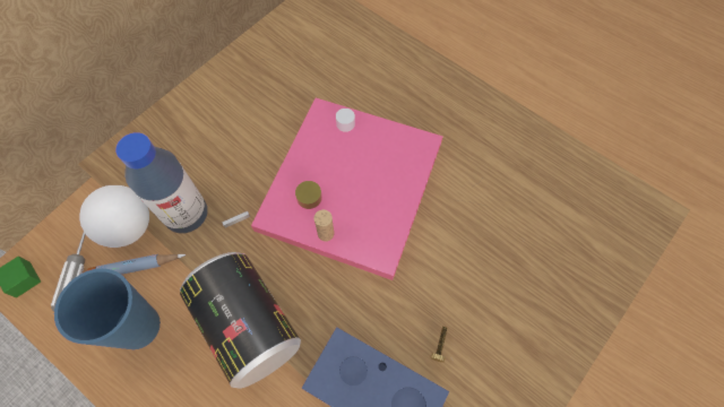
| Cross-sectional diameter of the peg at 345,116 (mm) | 22 |
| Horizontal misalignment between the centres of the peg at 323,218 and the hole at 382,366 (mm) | 151 |
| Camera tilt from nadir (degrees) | 25 |
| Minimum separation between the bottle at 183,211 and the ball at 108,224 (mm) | 5 |
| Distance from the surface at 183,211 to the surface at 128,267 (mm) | 86 |
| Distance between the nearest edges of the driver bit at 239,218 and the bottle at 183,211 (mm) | 22 |
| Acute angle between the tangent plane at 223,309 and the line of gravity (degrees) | 81 |
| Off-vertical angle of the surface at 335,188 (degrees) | 90 |
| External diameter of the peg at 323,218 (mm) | 18 |
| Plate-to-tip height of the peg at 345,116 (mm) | 16 |
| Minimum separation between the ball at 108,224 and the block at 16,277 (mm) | 70 |
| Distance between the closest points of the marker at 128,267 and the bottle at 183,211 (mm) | 27 |
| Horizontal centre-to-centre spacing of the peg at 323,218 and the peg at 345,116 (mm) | 144 |
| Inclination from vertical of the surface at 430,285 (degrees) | 90 |
